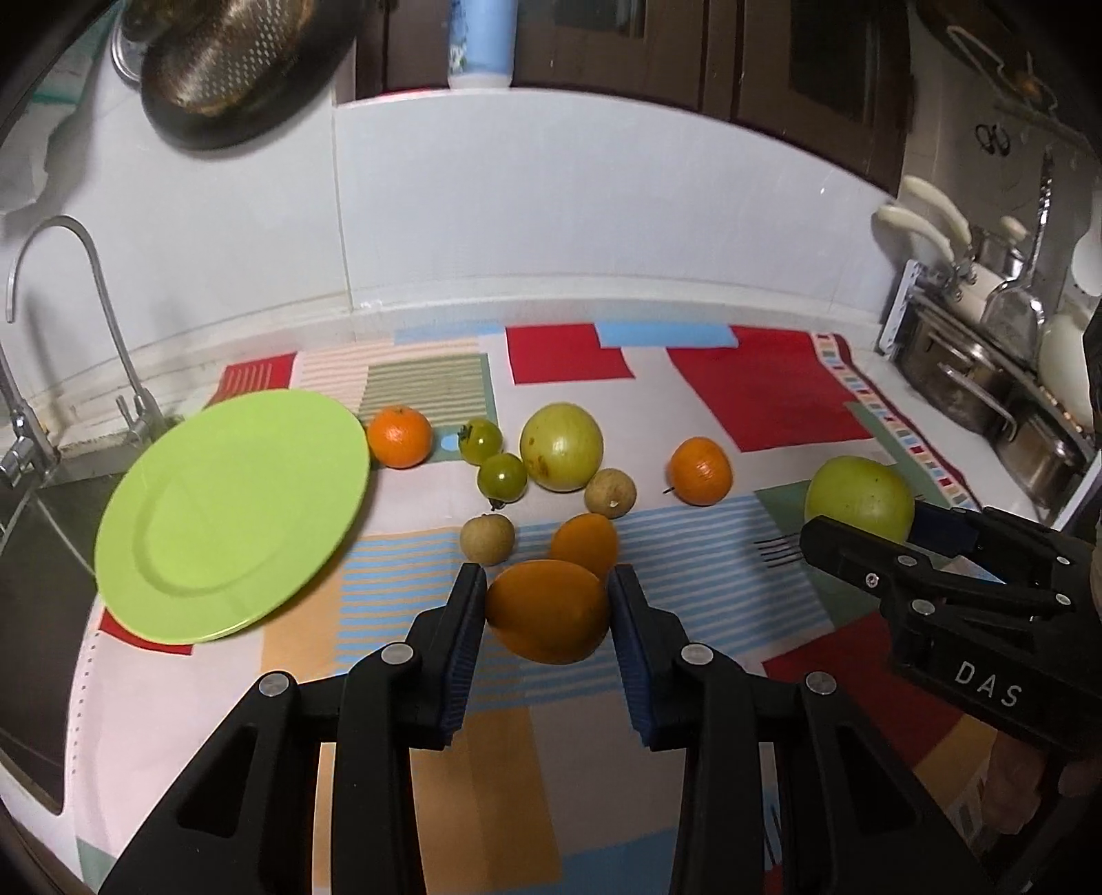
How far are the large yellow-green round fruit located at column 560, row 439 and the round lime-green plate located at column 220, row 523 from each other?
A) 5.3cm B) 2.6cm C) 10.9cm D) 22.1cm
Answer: D) 22.1cm
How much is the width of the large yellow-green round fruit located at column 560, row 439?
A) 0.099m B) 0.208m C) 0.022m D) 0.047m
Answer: D) 0.047m
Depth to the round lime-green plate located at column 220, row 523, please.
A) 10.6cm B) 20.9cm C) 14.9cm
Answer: B) 20.9cm
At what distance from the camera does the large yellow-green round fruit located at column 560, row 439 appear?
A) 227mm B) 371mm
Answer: A) 227mm
